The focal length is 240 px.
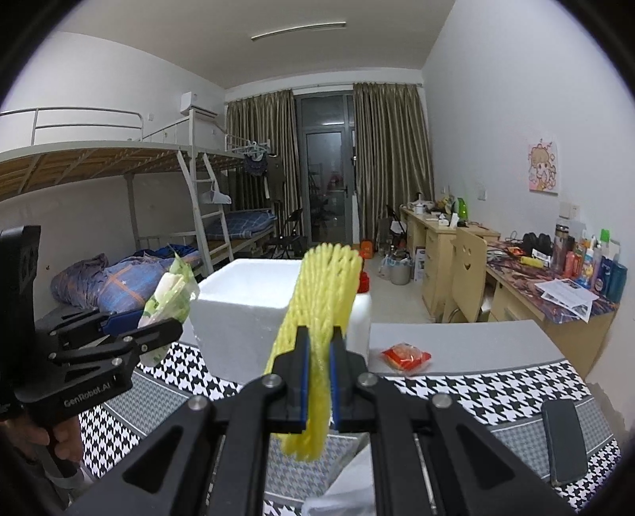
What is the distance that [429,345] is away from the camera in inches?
16.93

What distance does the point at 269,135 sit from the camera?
11.485 ft

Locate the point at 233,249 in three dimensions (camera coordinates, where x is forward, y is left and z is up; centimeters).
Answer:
(259.1, 94.4, 23.7)

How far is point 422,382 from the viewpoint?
0.343 meters

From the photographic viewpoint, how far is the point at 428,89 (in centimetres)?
264.9

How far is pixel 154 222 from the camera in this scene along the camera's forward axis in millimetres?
2367

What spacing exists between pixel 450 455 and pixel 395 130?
13.050 feet

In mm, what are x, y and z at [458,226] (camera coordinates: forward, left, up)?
(1697, -1129, 349)

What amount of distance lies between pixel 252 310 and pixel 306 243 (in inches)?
143.23

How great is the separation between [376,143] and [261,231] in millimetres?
2175

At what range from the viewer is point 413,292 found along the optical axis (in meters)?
2.335

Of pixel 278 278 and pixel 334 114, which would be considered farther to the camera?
pixel 334 114

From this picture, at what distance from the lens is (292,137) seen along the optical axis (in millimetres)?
3470

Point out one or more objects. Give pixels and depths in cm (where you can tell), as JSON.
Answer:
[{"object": "yellow foam net sleeve", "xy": [318, 330]}, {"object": "small red packet", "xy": [406, 354], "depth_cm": 38.1}]

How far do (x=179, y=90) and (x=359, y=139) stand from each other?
9.260ft

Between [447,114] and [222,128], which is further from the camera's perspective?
[222,128]

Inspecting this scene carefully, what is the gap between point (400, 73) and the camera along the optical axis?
280.0 cm

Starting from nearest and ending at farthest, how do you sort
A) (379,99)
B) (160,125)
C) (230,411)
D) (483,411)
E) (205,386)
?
(230,411), (483,411), (205,386), (160,125), (379,99)
